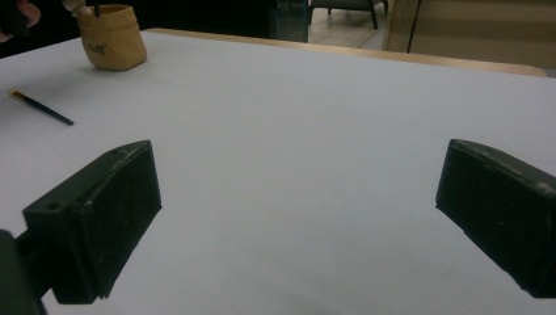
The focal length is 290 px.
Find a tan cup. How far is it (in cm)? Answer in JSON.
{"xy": [110, 36], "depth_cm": 39.0}
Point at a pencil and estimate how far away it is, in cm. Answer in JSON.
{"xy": [53, 114], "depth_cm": 31.0}
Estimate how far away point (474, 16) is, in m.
1.226
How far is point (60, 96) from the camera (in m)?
0.360
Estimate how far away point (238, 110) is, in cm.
30.4
